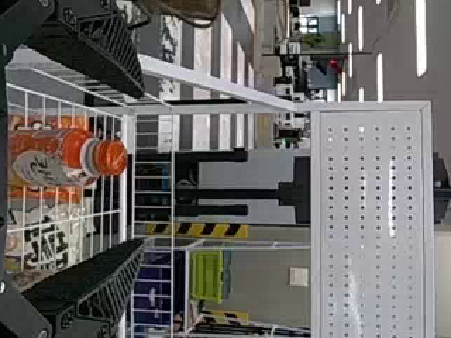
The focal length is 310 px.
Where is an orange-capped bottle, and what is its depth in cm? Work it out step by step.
Pixel: (61, 158)
Edges: (68, 128), (68, 186)
Size in the image = 186 − 128 = 58 px
Actual size ≈ 6.1 cm
Distance = focal length × actual size / size in the image = 310 × 6.1 / 58 = 32.6 cm
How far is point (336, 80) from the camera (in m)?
6.873
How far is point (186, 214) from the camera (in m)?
1.773
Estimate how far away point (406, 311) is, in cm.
48.5
